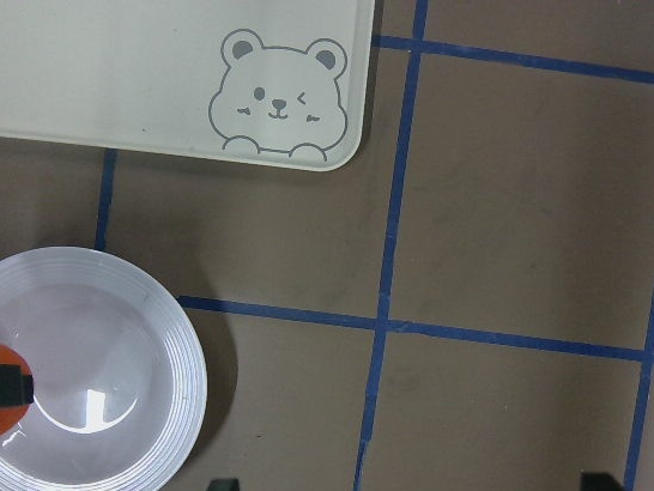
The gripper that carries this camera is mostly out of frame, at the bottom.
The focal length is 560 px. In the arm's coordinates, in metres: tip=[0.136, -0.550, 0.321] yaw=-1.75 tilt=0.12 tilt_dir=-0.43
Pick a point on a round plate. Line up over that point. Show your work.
Round plate: at (106, 340)
Where the gripper would land: (370, 357)
Gap right in the image ≈ -0.224 m
Gap up in the image ≈ 0.021 m
Image right, in the arm's axes = (cos(yaw), sin(yaw)) = (cos(-1.75), sin(-1.75)) = (-0.178, -0.984)
Image up, in the arm's axes = (-sin(yaw), cos(yaw)) = (0.984, -0.178)
Move = gap right × image right + gap up × image up = -0.224 × (-0.178, -0.984) + 0.021 × (0.984, -0.178) = (0.061, 0.217) m
Goal = tip + move = (0.136, -0.550) + (0.061, 0.217) = (0.197, -0.333) m
Distance to move = √(0.061² + 0.217²) = 0.225 m
Lined up already (within 0.02 m)? 0.225 ≥ 0.02, so no
